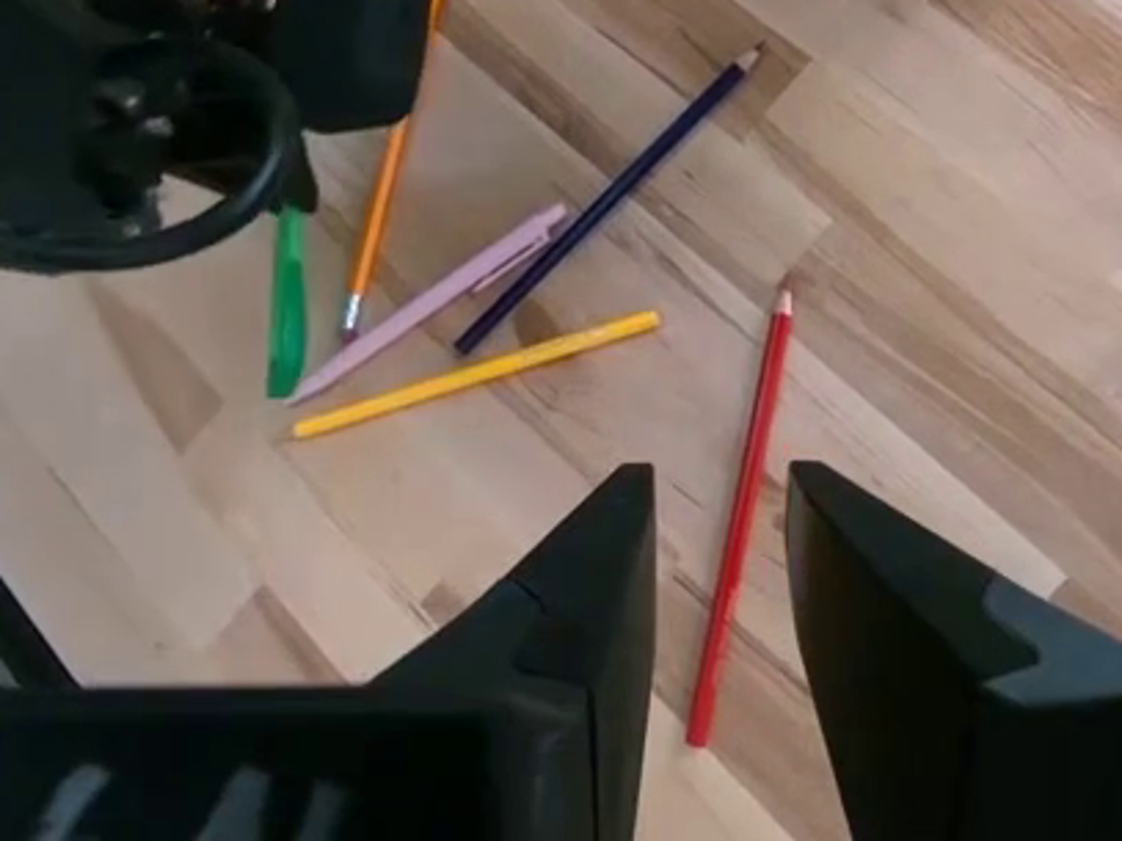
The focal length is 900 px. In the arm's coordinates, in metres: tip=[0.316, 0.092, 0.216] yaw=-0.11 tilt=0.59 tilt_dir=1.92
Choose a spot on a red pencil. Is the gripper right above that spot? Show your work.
Red pencil: pixel (748, 497)
Spot straight below the gripper: (847, 495)
Gap right in the picture ≈ -0.036 m
Gap up in the picture ≈ -0.001 m
Picture right, in the arm's axes = (cos(yaw), sin(yaw)) = (cos(-0.11), sin(-0.11)) = (0.994, -0.110)
Picture up, in the arm's axes = (-sin(yaw), cos(yaw)) = (0.110, 0.994)
Move = gap right × picture right + gap up × picture up = -0.036 × (0.994, -0.110) + (-0.001) × (0.110, 0.994) = (-0.036, 0.003) m
Goal = tip + move = (0.316, 0.092) + (-0.036, 0.003) = (0.280, 0.095) m
Distance to move = √((-0.036)² + 0.003²) = 0.036 m
Lined up (within 0.02 m)? 0.036 ≥ 0.02, so no
